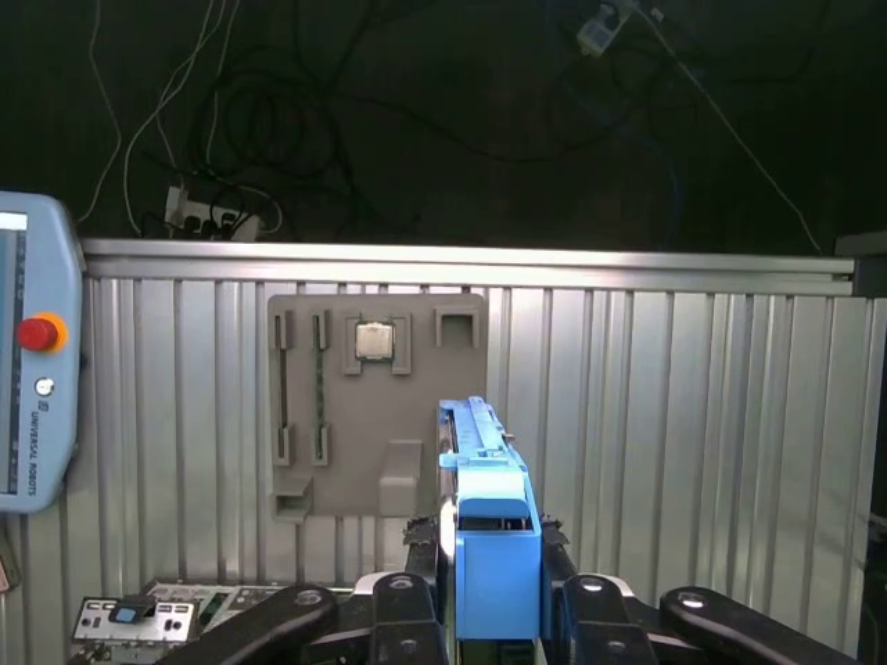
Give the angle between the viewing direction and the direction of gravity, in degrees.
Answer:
4
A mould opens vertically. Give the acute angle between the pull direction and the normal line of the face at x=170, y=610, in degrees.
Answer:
36
